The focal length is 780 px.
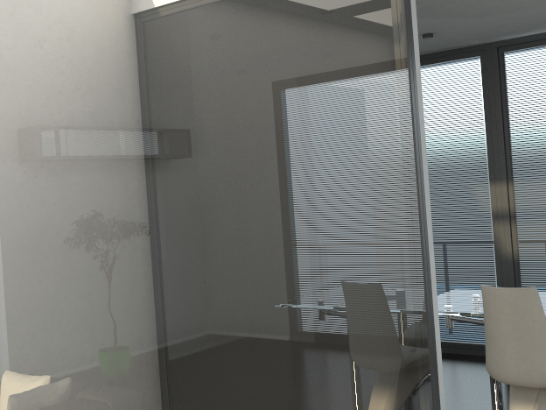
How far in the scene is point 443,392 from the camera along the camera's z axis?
3.64m

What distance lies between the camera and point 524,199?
667 centimetres

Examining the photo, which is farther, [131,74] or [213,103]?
[213,103]

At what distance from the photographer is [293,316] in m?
2.71

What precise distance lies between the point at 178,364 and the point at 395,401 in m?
1.34

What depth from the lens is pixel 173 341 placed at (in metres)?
2.22

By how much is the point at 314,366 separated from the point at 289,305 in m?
0.27

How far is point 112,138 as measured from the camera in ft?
6.75

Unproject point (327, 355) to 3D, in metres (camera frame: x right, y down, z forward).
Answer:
(0.20, 0.55, 2.87)

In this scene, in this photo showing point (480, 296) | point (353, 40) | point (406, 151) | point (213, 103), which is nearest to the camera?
point (213, 103)

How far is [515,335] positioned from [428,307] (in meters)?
1.08

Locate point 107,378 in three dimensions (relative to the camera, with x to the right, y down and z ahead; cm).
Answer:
(-43, 45, 201)

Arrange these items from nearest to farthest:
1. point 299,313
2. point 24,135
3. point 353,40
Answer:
point 24,135
point 299,313
point 353,40

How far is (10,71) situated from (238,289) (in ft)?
3.37

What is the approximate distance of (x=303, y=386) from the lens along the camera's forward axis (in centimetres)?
274

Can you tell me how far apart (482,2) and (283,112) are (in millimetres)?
2938

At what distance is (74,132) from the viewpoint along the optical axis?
1954 millimetres

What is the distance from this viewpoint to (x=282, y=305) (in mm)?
2658

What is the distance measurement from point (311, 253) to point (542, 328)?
204 centimetres

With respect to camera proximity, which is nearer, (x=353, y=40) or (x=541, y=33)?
(x=353, y=40)

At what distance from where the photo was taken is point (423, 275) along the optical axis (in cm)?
355

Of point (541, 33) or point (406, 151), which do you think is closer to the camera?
point (406, 151)

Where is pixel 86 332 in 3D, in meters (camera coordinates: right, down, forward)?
(-0.48, 0.32, 1.96)
